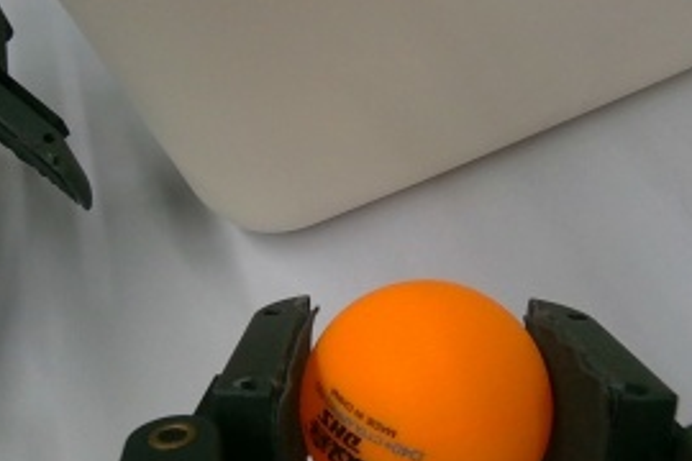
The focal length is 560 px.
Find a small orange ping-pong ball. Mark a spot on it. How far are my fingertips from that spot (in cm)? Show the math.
Where the fingertips would meet: pixel (407, 331), depth: about 11.2 cm
Small orange ping-pong ball: pixel (426, 395), depth: about 6.5 cm
Ahead = object depth - fingertip depth = 6.5 - 11.2 = -4.7 cm
Right of the fingertips: about -0.1 cm
Down from the fingertips: about 0.5 cm
Straight-line distance = sqrt(ahead^2 + right^2 + down^2) = sqrt((-4.7)^2 + (-0.1)^2 + 0.5^2) = 4.7 cm
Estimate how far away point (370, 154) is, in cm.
17.2
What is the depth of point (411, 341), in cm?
6.8
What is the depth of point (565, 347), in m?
0.074
